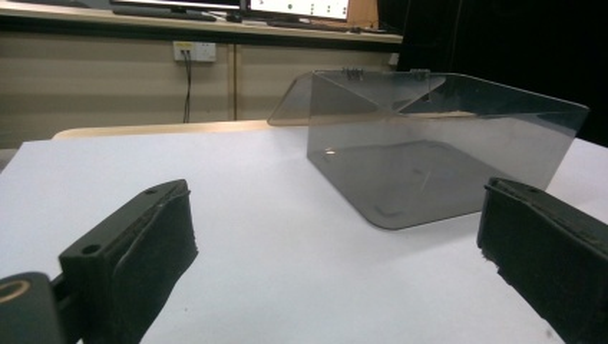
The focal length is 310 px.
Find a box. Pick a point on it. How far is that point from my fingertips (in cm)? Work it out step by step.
Where the fingertips would meet: pixel (331, 193), depth ≈ 11.4 cm
Box: pixel (430, 154), depth ≈ 23.5 cm
Ahead = object depth - fingertip depth = 23.5 - 11.4 = 12.1 cm
Right of the fingertips ≈ 8.6 cm
Down from the fingertips ≈ -2.1 cm
Distance = sqrt(ahead^2 + right^2 + down^2) = sqrt(12.1^2 + 8.6^2 + (-2.1)^2) = 15.0 cm
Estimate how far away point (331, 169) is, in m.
0.31
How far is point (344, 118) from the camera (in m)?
0.28
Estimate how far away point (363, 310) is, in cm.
18.8
